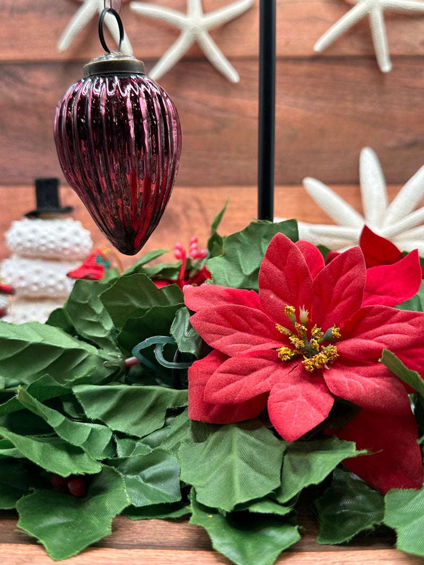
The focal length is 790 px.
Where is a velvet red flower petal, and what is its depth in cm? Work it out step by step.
Location: (236, 329)
Edges: (190, 321), (280, 337)
Span in pixels = √((280 - 190)² + (337 - 321)²) = 91 px
Physical span ≈ 4.2 cm
Depth = focal length · physical span / span in pixels = 790 · 4.2 / 91 = 36.5 cm
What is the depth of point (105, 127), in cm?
35.3
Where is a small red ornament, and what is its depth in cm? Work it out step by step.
Location: (118, 145)
Edges: (103, 10), (132, 254)
Span in pixels = √((132 - 103)² + (254 - 10)²) = 246 px
Physical span ≈ 11.3 cm
Depth = focal length · physical span / span in pixels = 790 · 11.3 / 246 = 36.3 cm
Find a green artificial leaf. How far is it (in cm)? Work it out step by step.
Location: (73, 514)
Edges: (27, 532), (127, 495)
Span in pixels = √((127 - 27)² + (532 - 495)²) = 107 px
Physical span ≈ 4.5 cm
Depth = focal length · physical span / span in pixels = 790 · 4.5 / 107 = 33.2 cm
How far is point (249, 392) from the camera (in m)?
0.345
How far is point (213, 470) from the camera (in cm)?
34.0
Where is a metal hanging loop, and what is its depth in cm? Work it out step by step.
Location: (118, 25)
Edges: (108, 8), (110, 51)
Span in pixels = √((110 - 108)² + (51 - 8)²) = 43 px
Physical span ≈ 2.0 cm
Depth = focal length · physical span / span in pixels = 790 · 2.0 / 43 = 36.7 cm
